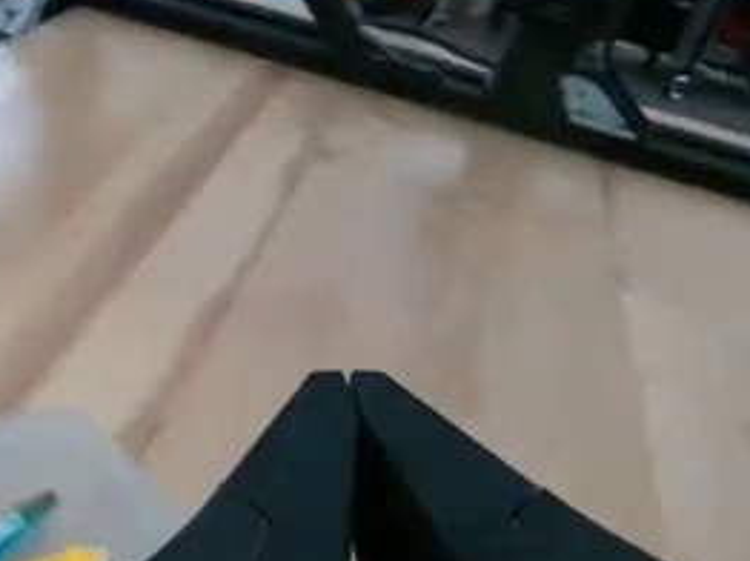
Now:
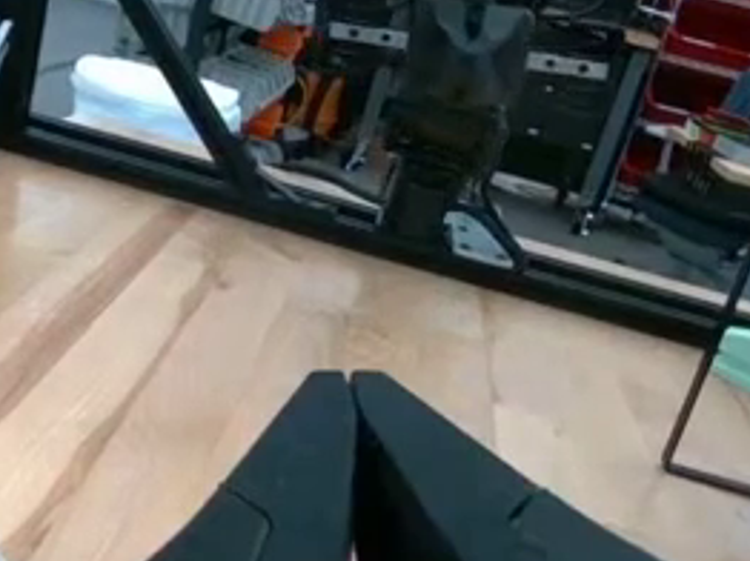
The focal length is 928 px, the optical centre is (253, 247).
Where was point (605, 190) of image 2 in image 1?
[700, 51]
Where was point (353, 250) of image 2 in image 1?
[462, 118]
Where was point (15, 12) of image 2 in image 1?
out of view
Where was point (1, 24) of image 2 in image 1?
out of view
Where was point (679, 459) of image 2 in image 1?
out of view
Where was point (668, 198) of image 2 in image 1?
out of view
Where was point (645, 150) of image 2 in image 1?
out of view
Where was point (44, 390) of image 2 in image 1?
[148, 268]
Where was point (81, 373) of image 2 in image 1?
[185, 250]
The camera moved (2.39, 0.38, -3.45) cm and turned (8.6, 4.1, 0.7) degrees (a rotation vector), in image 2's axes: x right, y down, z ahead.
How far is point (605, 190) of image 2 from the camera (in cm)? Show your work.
Match in image 1: (700, 51)
Lens distortion: small
Corrected for the turn = (700, 51) rotated by (-8.6, -4.1, -0.7) degrees = (611, 192)
Disparity in x = 611 - 605 = 6 px, too small to triangulate
Depth by eye ≈ 366.7 cm
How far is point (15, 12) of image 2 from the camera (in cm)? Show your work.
Match in image 1: out of view, so can't triangulate
Depth by eye ≈ 73.7 cm
